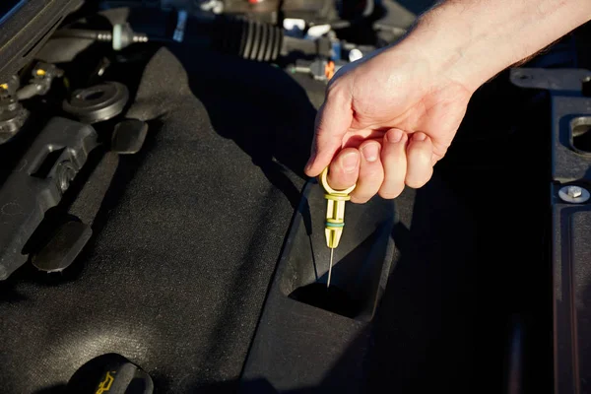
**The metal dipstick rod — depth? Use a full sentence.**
Measured from the camera, the metal dipstick rod is 689 mm away.

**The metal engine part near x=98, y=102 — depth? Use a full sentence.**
Measured from the camera, the metal engine part near x=98, y=102 is 768 mm away.

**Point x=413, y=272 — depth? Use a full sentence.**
Measured from the camera, point x=413, y=272 is 695 mm away.

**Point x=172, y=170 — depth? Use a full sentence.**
Measured from the camera, point x=172, y=170 is 725 mm away.

